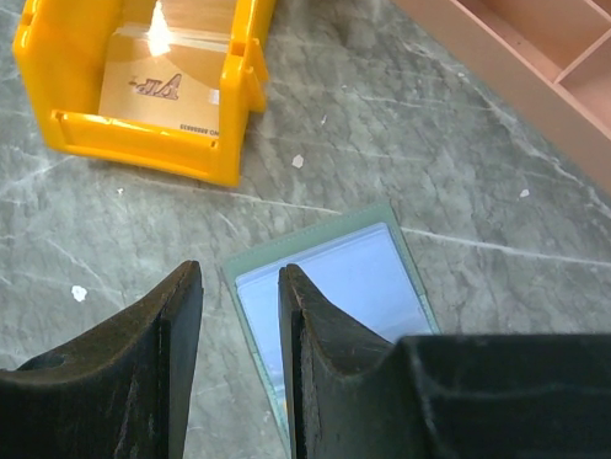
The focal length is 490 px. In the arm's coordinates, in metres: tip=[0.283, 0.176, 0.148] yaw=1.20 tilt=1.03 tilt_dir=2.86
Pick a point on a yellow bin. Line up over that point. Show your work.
Yellow bin: at (69, 20)
Where the gripper would land: (286, 276)
Gap right in the picture ≈ -0.115 m
Gap up in the picture ≈ 0.138 m
Picture right, in the arm's axes = (cos(yaw), sin(yaw)) = (cos(1.20), sin(1.20)) = (0.362, 0.932)
Picture up, in the arm's axes = (-sin(yaw), cos(yaw)) = (-0.932, 0.362)
Move = gap right × picture right + gap up × picture up = -0.115 × (0.362, 0.932) + 0.138 × (-0.932, 0.362) = (-0.170, -0.057) m
Target = tip + move = (0.283, 0.176) + (-0.170, -0.057) = (0.113, 0.119) m
Distance to move = √((-0.170)² + (-0.057)²) = 0.179 m
Lined up before moving (within 0.02 m)? 0.179 ≥ 0.02, so no
